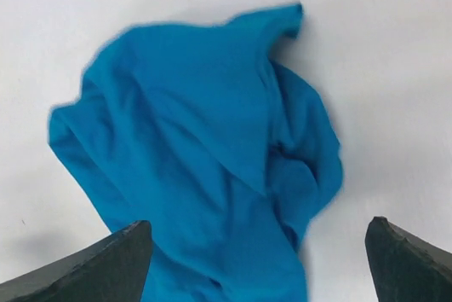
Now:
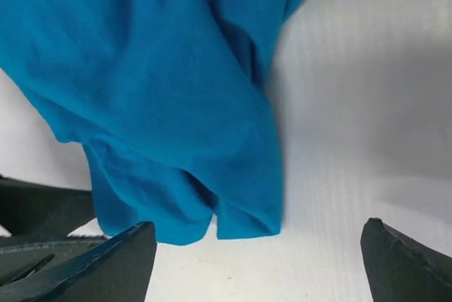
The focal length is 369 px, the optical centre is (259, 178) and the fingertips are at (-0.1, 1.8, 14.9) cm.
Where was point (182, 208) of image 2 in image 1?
out of view
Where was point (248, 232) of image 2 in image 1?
out of view
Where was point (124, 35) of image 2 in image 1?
[229, 231]
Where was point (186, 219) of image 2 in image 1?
out of view
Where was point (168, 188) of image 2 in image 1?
out of view
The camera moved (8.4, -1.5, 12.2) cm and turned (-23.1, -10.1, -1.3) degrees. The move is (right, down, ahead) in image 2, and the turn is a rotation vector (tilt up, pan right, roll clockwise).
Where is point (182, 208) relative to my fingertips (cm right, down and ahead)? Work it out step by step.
In image 1: out of view, so can't triangulate
Depth by eye ≈ 20.3 cm
Right of the camera = (x - centre x) · depth / focal length = (182 - 259) · 20.3 / 369 = -4.2 cm
Down from the camera = (y - centre y) · depth / focal length = (208 - 178) · 20.3 / 369 = 1.7 cm
From the fingertips = (right, down, depth) - fingertips = (-4.2, 1.7, 20.3) - (-0.1, 1.8, 14.9) = (-4.1, -0.1, 5.4) cm
Between the fingers? no
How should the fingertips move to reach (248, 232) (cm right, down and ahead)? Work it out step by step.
In image 1: out of view, so can't triangulate
Depth by eye ≈ 20.9 cm
Right of the camera = (x - centre x) · depth / focal length = (248 - 259) · 20.9 / 369 = -0.6 cm
Down from the camera = (y - centre y) · depth / focal length = (232 - 178) · 20.9 / 369 = 3.1 cm
From the fingertips = (right, down, depth) - fingertips = (-0.6, 3.1, 20.9) - (-0.1, 1.8, 14.9) = (-0.5, 1.3, 6.0) cm
Between the fingers? no
